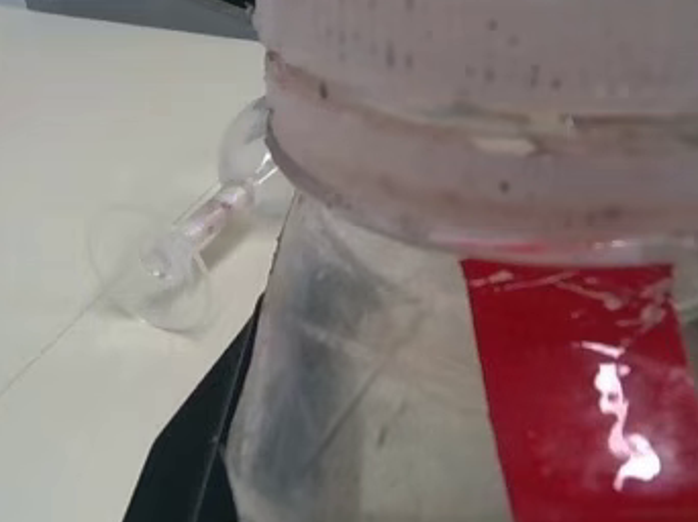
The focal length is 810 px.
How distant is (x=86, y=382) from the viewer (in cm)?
36.1

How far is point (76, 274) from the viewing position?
419mm

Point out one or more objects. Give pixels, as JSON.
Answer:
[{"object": "wine glass", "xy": [170, 272]}, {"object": "red label strip", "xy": [605, 461]}]

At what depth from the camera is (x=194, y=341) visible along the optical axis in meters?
0.377

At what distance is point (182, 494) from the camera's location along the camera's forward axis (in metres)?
0.067

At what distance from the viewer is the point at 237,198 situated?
0.449 metres
